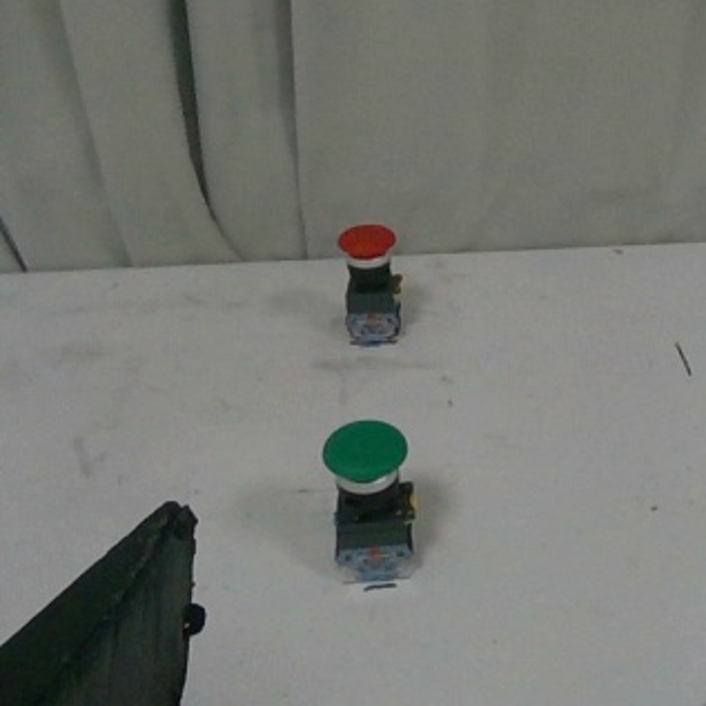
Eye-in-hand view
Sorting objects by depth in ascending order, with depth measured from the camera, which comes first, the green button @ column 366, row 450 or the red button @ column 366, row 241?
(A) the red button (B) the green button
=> (B) the green button
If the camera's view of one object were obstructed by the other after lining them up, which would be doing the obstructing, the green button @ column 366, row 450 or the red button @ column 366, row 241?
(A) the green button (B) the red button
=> (A) the green button
